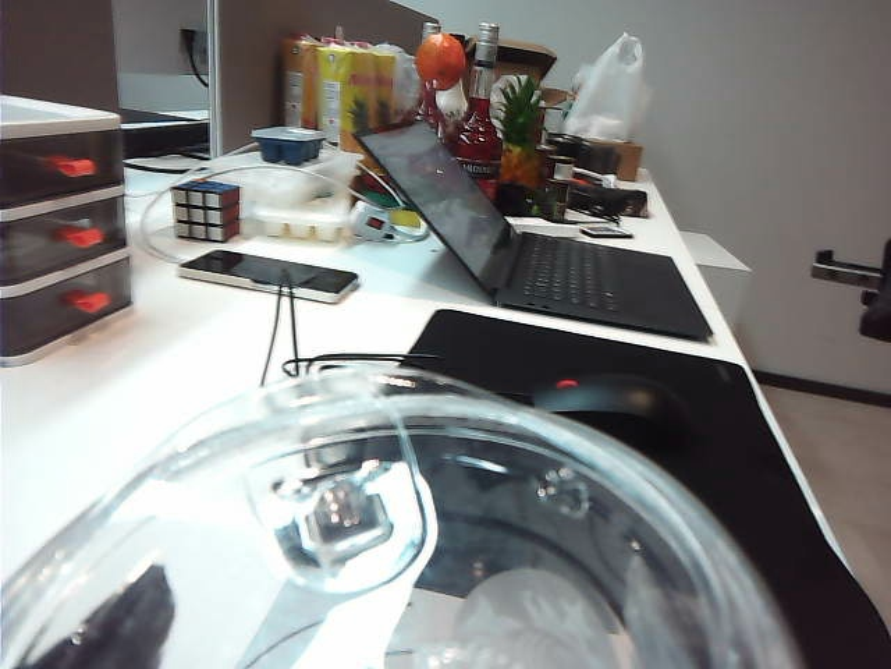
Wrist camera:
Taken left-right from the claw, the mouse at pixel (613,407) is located 11 centimetres right.
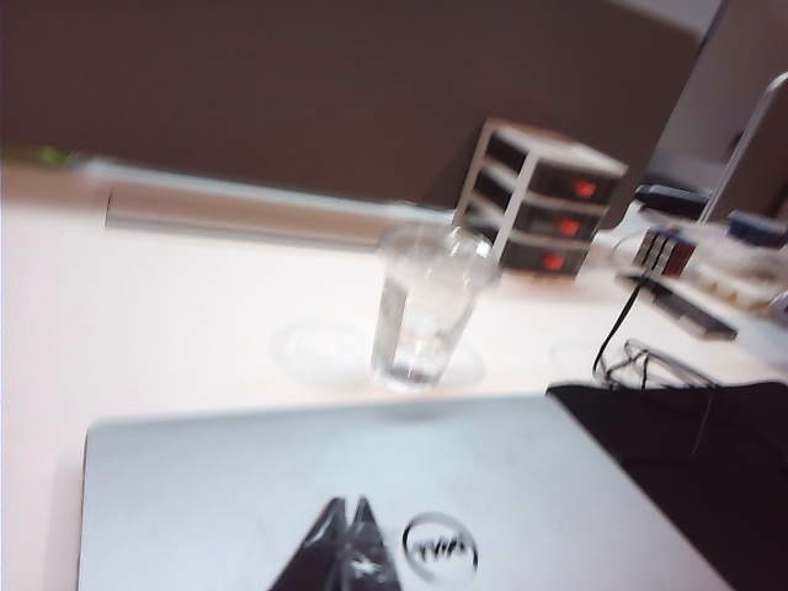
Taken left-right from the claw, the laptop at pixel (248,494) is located 7 centimetres left.
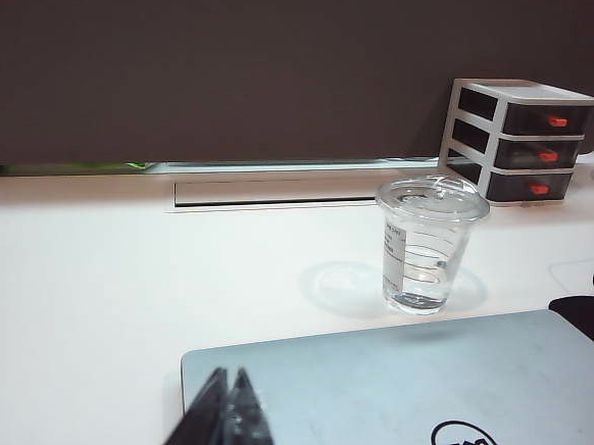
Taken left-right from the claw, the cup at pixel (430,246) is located 14 centimetres right.
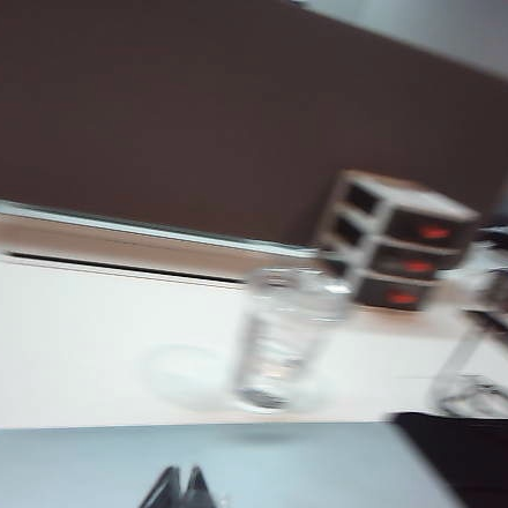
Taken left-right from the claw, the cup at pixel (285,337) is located 5 centimetres right.
